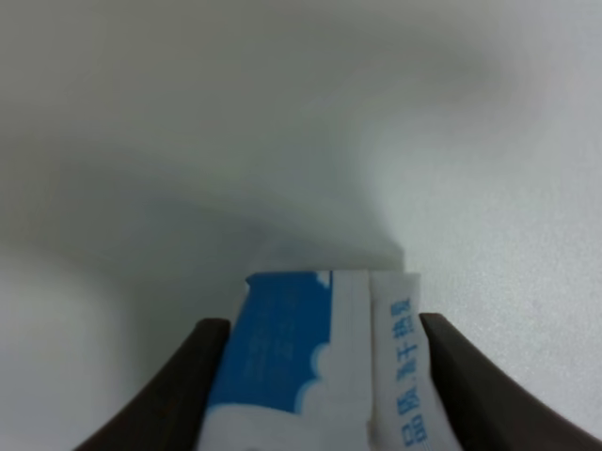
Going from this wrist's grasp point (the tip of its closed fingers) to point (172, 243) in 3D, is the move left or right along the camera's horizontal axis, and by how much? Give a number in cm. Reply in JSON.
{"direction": "left", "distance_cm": 3.2}

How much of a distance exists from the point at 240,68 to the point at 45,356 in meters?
0.079

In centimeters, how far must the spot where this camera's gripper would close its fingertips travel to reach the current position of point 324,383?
3.0

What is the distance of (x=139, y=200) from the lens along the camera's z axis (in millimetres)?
120

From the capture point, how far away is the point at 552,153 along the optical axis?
120 millimetres

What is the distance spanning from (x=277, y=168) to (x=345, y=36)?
29 mm

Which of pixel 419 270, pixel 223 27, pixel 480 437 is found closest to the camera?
pixel 480 437

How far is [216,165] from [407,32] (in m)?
0.046

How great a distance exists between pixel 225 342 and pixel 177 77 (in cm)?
5.1

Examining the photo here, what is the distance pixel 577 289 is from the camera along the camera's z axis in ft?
0.434

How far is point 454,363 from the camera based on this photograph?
0.297 ft

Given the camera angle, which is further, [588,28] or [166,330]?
[166,330]

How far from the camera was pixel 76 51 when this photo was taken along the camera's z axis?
0.108 meters

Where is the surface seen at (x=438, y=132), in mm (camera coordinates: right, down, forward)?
(28, -19, 117)

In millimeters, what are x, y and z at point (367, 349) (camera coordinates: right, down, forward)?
(11, 20, 96)

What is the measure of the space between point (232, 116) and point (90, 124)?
0.028 meters

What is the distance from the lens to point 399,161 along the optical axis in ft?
0.391

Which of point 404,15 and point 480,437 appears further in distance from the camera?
point 404,15

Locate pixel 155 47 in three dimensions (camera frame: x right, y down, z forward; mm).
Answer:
(-28, -34, 109)

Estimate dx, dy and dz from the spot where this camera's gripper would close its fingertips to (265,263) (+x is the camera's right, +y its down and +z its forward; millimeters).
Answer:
(-12, -20, 6)

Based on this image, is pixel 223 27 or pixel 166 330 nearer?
pixel 223 27

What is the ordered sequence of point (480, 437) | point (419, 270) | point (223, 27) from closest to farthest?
point (480, 437) < point (223, 27) < point (419, 270)

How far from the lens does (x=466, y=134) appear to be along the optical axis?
4.64 inches

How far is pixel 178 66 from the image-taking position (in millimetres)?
110

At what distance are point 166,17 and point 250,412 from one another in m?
0.072

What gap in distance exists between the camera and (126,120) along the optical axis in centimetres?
11.4
